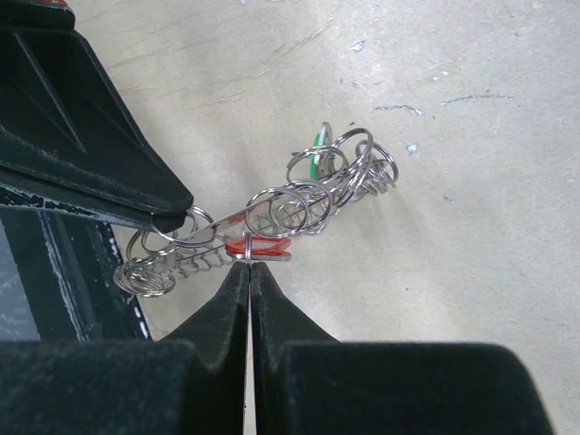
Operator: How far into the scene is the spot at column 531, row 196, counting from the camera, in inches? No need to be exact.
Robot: 9
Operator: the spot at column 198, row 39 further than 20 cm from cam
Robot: yes
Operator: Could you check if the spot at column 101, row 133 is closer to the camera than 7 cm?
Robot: no
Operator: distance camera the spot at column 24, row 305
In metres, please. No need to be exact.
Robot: 0.35
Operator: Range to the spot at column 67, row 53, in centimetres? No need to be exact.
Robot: 14
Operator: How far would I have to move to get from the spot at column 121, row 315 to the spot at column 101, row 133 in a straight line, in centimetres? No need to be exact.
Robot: 22
